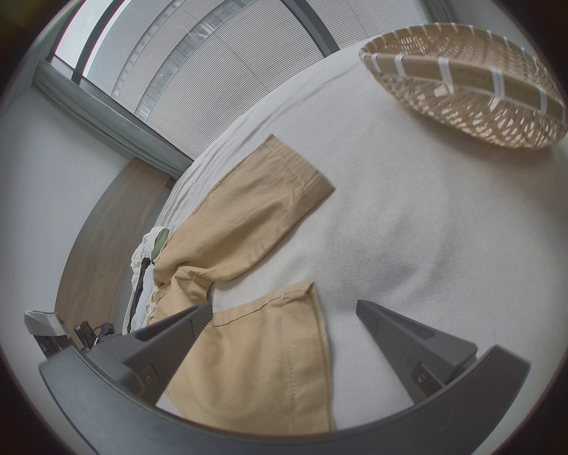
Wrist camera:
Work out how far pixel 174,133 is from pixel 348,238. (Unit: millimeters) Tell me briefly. The real-world distance between pixel 174,133 and pixel 348,238 is approximately 1495 mm.
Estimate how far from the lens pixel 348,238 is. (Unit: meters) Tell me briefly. The camera sees pixel 348,238 at a depth of 0.10 m.
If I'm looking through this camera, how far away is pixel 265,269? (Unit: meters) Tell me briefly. The camera is separated from pixel 265,269 by 0.14 m.
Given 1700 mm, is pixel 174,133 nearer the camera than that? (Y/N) Y
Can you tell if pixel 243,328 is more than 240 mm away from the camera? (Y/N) N
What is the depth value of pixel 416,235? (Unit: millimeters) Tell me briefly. Seen from the camera, pixel 416,235 lies at a depth of 76 mm.
